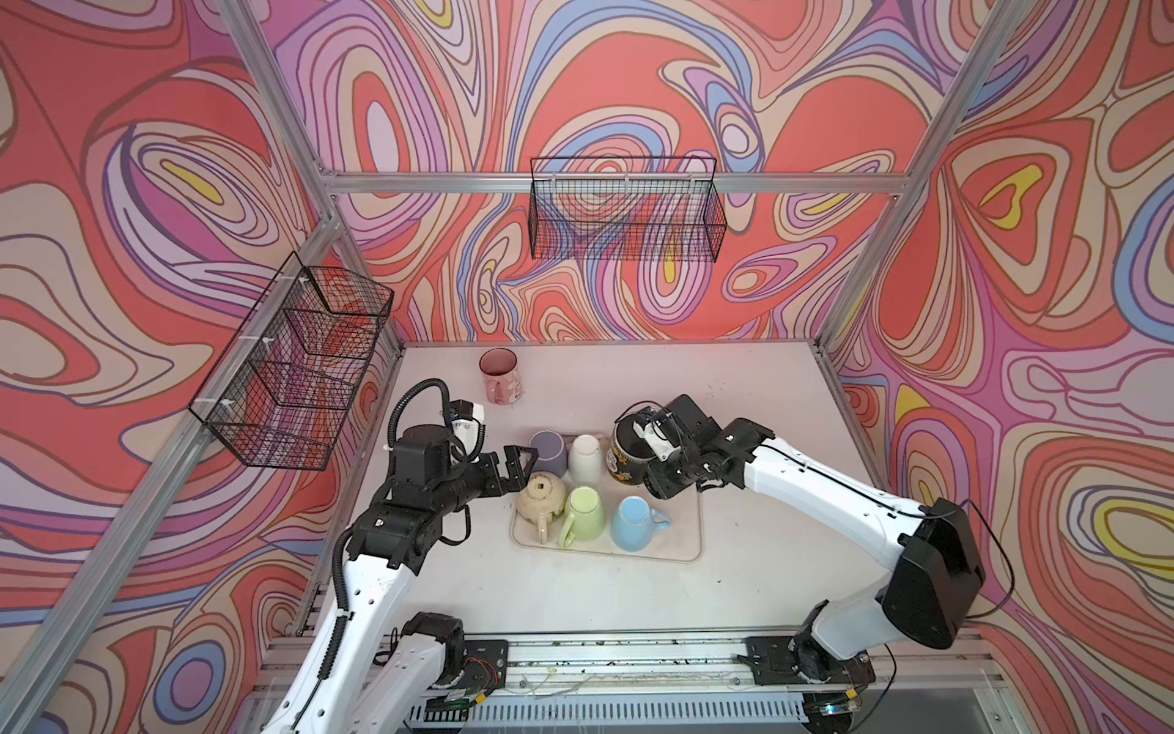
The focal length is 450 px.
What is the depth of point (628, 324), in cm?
123.1
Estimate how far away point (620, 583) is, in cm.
84.7
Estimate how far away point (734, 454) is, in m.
0.563
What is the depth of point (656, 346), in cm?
124.7
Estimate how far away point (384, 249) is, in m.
1.035
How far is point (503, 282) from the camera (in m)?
1.134
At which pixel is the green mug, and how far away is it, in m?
(584, 518), 0.825 m
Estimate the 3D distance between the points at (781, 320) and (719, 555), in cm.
68.2
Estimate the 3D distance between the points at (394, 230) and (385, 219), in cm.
2.8
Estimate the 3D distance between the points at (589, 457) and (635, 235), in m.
0.519
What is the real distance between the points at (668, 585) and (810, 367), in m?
0.711
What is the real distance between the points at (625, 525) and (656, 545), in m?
0.119
